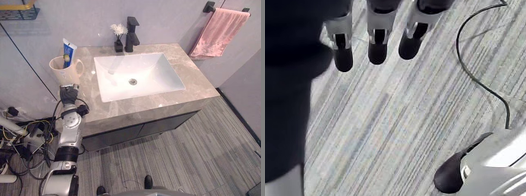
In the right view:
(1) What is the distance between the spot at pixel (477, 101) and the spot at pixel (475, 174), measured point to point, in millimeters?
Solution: Approximately 382 millimeters.
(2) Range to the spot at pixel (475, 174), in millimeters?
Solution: Approximately 300 millimeters.
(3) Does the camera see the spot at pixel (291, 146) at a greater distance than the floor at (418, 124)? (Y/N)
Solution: N.
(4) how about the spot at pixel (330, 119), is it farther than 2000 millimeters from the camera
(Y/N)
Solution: N.
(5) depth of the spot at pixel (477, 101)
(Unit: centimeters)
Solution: Approximately 65.5 centimeters.
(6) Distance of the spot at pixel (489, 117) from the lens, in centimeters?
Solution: Approximately 63.7 centimeters.
